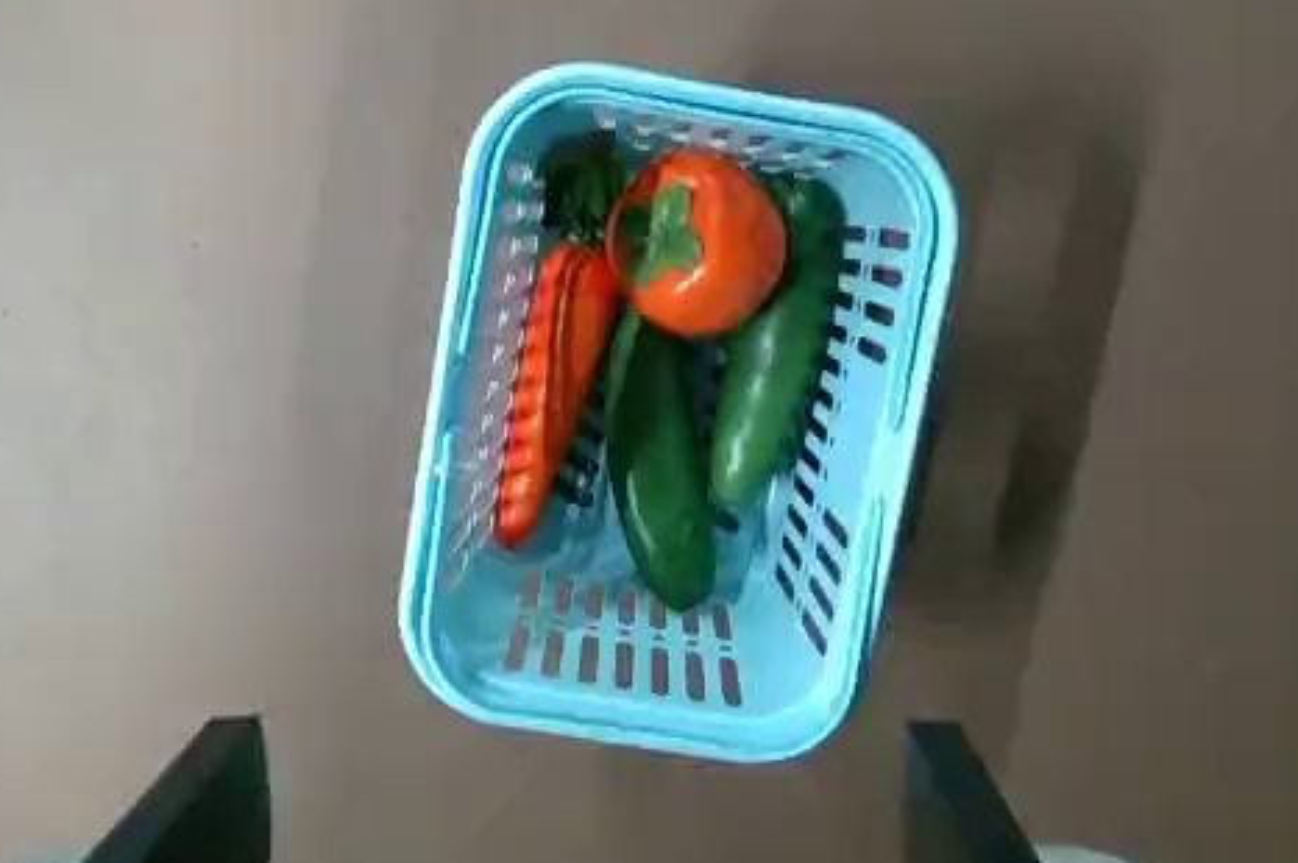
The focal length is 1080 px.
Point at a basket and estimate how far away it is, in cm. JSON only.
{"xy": [541, 638], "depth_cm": 51.1}
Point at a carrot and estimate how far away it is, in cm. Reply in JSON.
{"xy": [577, 293], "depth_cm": 54.1}
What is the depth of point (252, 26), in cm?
55.9
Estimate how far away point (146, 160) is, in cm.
56.8
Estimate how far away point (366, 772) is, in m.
0.620
